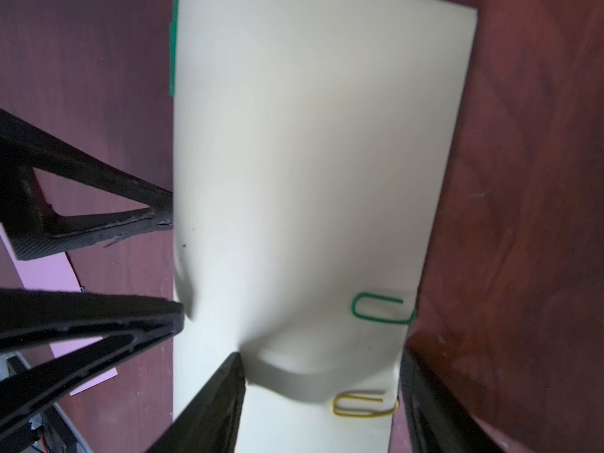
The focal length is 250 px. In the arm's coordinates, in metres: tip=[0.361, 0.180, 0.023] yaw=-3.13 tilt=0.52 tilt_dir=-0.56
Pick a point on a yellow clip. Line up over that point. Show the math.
Yellow clip: at (366, 404)
Going straight down, the gripper lands at: (341, 343)
Error right in the image ≈ 0.013 m
Error up in the image ≈ -0.020 m
Image right, in the arm's axes = (cos(yaw), sin(yaw)) = (cos(-3.13), sin(-3.13)) = (-1.000, -0.012)
Image up, in the arm's axes = (-sin(yaw), cos(yaw)) = (0.012, -1.000)
Move = error right * image right + error up * image up = 0.013 * (-1.000, -0.012) + (-0.020) * (0.012, -1.000) = (-0.013, 0.020) m
Target = tip + move = (0.361, 0.180) + (-0.013, 0.020) = (0.348, 0.200) m
Length of the move = sqrt((-0.013)^2 + 0.020^2) = 0.024 m
Already lined up (within 0.02 m)? 0.024 >= 0.02, so no
